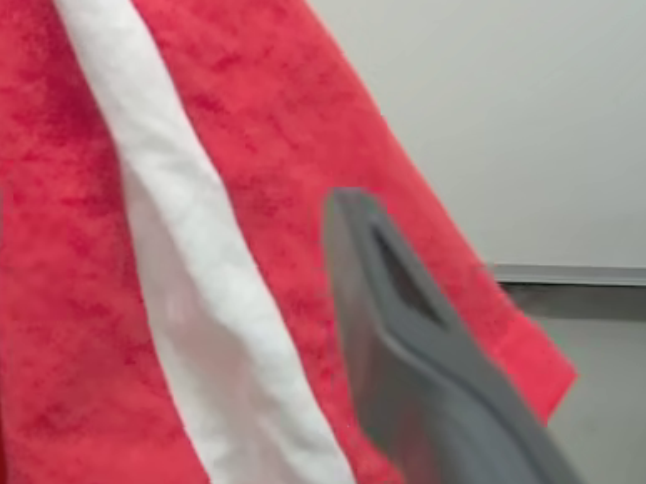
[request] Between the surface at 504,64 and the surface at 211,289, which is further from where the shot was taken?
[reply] the surface at 504,64
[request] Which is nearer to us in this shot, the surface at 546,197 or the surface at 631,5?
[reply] the surface at 631,5
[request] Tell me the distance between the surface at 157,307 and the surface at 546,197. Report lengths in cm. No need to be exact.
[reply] 68 cm
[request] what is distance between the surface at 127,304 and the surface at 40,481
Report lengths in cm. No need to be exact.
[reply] 3 cm
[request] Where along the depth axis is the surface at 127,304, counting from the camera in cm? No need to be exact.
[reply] 14 cm
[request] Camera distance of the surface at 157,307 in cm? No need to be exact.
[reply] 15 cm
